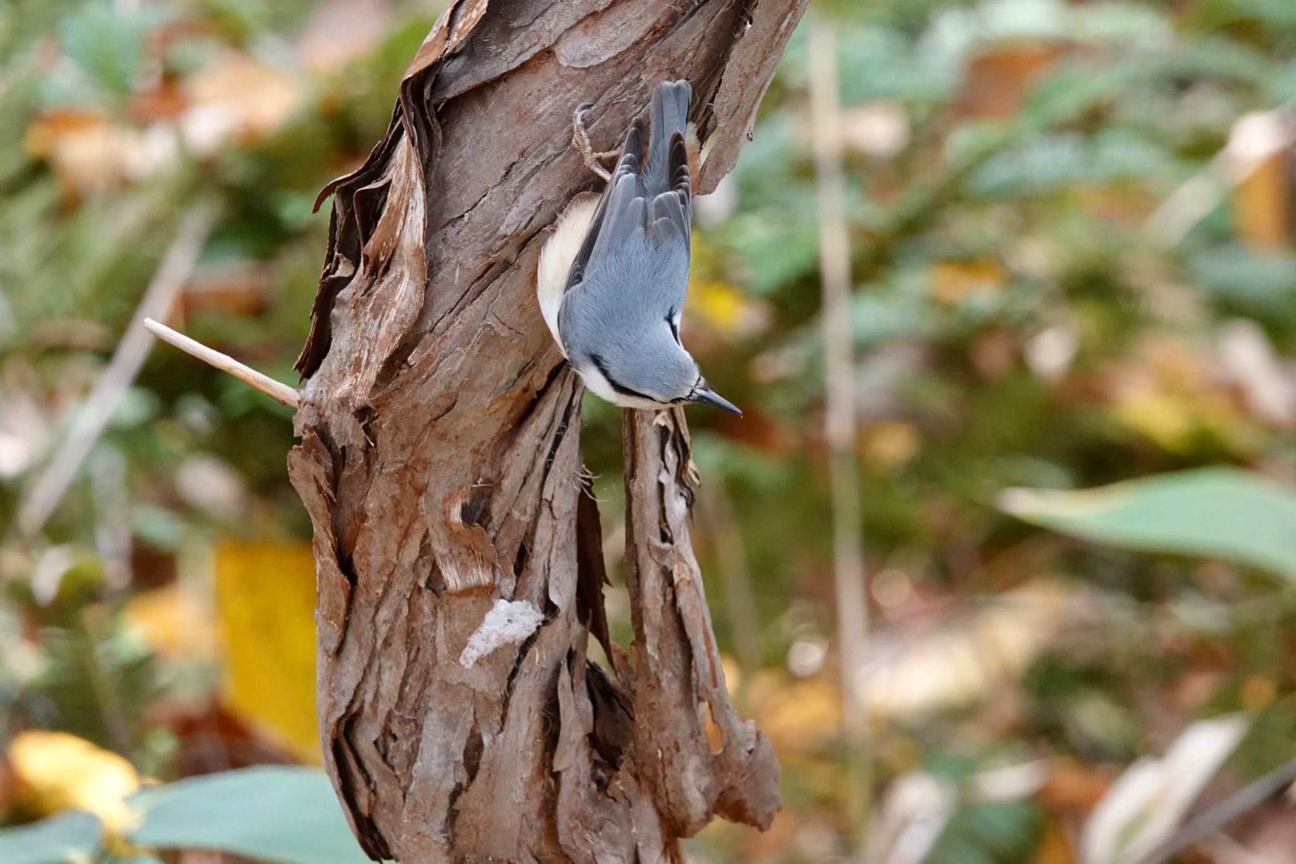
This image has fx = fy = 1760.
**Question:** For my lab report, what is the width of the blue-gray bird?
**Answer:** 0.047 m

